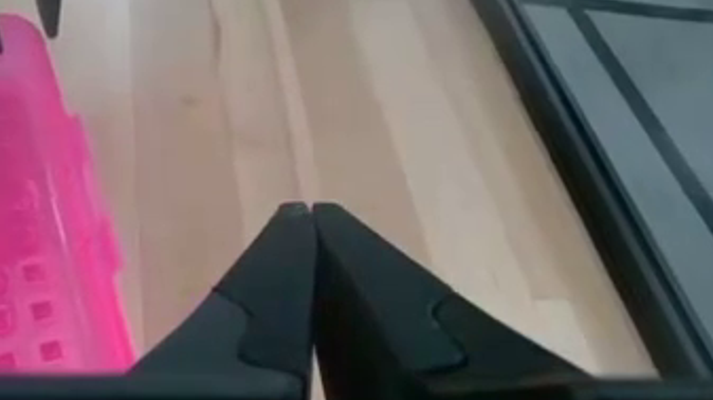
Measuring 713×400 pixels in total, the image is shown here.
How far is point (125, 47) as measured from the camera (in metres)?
0.36

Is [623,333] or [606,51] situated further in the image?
[606,51]

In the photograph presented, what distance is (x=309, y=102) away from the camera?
1.252ft

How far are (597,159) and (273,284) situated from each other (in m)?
0.36

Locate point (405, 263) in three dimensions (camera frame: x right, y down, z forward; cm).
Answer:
(0.6, 0.8, 8.8)

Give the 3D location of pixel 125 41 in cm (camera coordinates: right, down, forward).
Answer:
(-12.7, -8.7, 35.8)

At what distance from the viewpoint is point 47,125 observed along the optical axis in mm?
295

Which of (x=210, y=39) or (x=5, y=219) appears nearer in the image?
(x=5, y=219)

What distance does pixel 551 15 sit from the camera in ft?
7.53

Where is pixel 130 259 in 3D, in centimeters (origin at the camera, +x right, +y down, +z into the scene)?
(-9.8, 2.6, 28.8)

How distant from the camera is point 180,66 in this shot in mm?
363

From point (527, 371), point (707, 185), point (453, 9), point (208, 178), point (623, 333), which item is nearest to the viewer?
point (527, 371)

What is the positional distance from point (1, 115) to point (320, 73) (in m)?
0.18

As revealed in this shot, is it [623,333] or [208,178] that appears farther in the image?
[623,333]

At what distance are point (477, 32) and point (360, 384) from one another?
42.5 cm

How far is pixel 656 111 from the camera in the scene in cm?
217.5

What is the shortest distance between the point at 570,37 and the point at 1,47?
217.4 cm

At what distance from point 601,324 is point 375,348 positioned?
1.038ft

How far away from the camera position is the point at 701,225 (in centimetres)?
193.8

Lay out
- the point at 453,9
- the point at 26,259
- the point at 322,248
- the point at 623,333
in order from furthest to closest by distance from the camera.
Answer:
the point at 453,9 > the point at 623,333 > the point at 26,259 > the point at 322,248

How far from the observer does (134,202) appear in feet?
1.00

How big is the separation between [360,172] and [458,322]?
29.3 cm

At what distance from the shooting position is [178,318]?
0.28 meters
